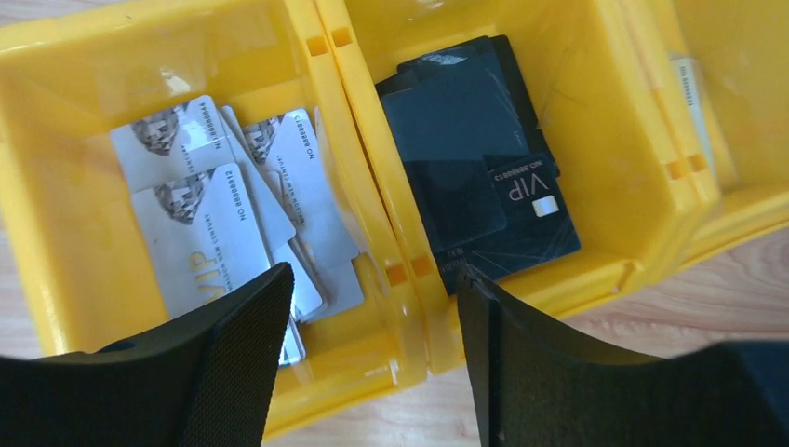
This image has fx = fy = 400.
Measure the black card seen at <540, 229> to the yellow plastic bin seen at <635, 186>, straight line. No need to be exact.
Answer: 0.05 m
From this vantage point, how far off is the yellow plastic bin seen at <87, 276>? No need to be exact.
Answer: 0.14 m
